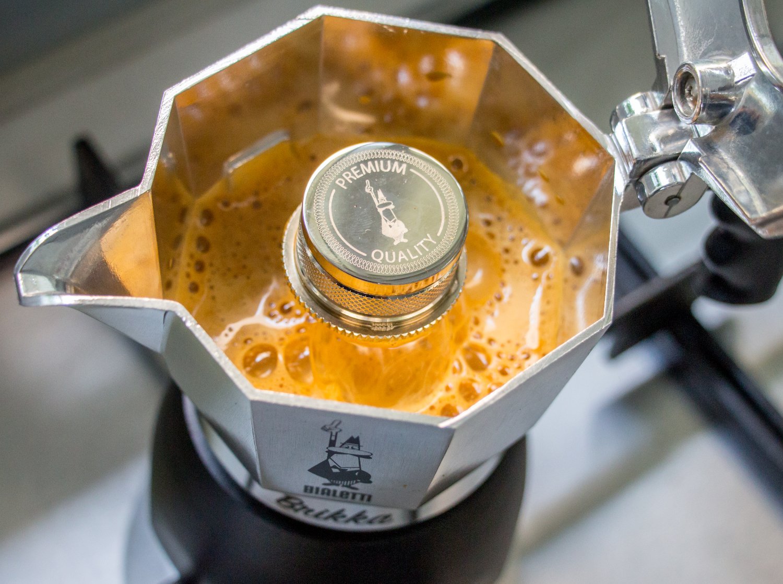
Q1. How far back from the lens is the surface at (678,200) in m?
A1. Estimated at 0.241 m.

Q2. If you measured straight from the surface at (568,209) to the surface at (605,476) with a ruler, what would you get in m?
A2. Close to 0.097 m.

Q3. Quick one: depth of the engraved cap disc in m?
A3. About 0.229 m from the camera.

